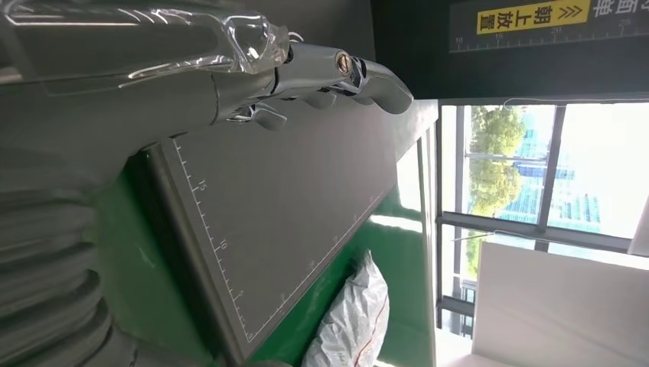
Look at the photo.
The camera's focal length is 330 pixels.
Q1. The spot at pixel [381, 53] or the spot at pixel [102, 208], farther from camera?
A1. As for the spot at pixel [381, 53] and the spot at pixel [102, 208], the farther away is the spot at pixel [381, 53].

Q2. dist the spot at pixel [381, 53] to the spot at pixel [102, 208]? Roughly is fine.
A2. The 3D distance between the spot at pixel [381, 53] and the spot at pixel [102, 208] comes to 31 cm.

